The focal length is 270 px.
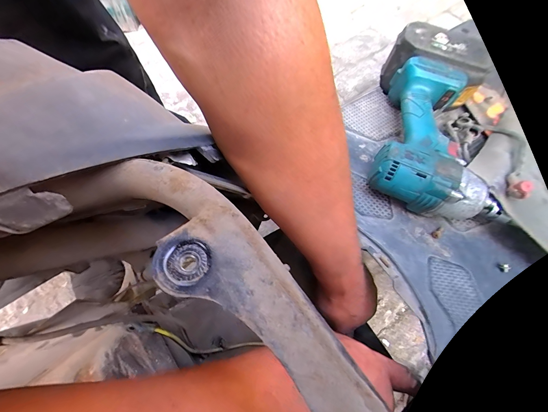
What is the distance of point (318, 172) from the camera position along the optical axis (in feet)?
0.594

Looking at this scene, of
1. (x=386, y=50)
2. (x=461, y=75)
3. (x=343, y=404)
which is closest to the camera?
(x=343, y=404)

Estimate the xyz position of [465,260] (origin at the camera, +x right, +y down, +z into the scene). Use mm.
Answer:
(216, 61, 304)

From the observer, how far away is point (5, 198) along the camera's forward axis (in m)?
0.074

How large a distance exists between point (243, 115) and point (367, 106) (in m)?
0.303

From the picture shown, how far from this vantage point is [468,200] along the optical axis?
0.916 feet

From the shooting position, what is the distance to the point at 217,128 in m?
0.177

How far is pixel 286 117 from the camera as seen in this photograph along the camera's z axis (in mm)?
151

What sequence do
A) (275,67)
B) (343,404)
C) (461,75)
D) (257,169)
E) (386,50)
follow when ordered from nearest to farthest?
(343,404), (275,67), (257,169), (461,75), (386,50)

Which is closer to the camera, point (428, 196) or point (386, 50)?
point (428, 196)

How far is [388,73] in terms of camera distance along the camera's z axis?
0.400 metres

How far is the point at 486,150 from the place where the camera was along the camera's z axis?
1.111 feet

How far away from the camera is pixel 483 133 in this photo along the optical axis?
1.213ft

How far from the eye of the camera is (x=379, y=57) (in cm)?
91.8

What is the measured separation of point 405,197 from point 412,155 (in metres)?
0.045

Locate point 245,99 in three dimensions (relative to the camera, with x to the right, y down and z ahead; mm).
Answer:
(-16, -58, 148)

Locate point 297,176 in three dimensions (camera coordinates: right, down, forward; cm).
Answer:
(1.6, -2.0, 17.8)

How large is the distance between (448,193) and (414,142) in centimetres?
7.1

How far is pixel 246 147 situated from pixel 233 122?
1.7 centimetres

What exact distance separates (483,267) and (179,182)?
341 mm

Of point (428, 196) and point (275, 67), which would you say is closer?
point (275, 67)

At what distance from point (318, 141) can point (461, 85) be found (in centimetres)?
31.5

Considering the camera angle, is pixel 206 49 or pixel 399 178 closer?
pixel 206 49
